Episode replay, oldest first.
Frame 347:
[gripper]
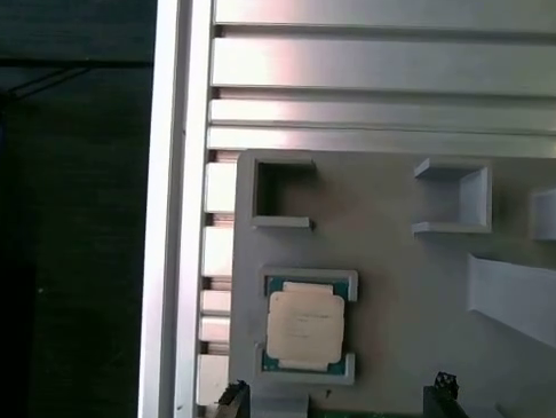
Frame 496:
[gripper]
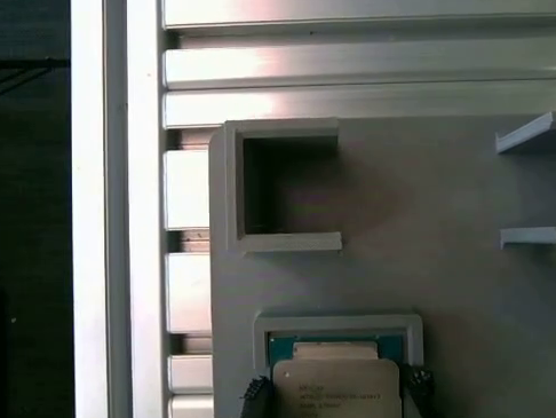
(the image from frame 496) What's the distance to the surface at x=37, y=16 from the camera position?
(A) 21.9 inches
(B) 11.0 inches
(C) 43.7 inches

(C) 43.7 inches

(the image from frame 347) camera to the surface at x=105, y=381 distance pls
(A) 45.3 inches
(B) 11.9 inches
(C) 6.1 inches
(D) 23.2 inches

(A) 45.3 inches

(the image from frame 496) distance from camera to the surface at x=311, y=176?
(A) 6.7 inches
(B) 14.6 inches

(A) 6.7 inches

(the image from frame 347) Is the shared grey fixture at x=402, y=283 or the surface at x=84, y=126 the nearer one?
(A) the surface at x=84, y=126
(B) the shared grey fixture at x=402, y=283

(B) the shared grey fixture at x=402, y=283

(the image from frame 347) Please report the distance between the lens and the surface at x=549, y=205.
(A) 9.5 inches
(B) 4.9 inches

(A) 9.5 inches

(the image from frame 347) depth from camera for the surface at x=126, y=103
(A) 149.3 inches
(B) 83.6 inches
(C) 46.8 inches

(C) 46.8 inches

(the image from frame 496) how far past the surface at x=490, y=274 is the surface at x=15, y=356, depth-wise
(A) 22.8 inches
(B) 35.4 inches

(B) 35.4 inches

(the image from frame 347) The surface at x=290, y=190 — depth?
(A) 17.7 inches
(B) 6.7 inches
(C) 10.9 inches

(C) 10.9 inches

